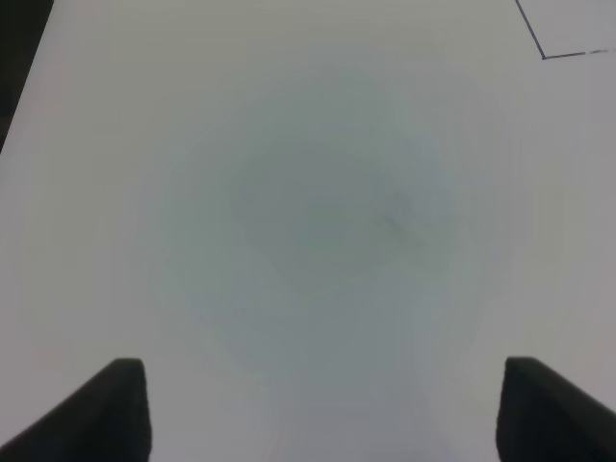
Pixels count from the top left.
camera-to-pixel column 236, row 420 distance ... 362 mm.
sensor-to-pixel column 551, row 386 distance ... 105 mm.
pixel column 389, row 180 depth ... 448 mm.
pixel column 276, row 119 camera range ... 486 mm.
Distance (pixel column 236, row 420, pixel column 263, row 216) ... 149 mm.
direct distance pixel column 69, row 216–pixel column 276, row 119 ... 179 mm.
pixel column 323, row 285 depth (from camera) ... 405 mm.
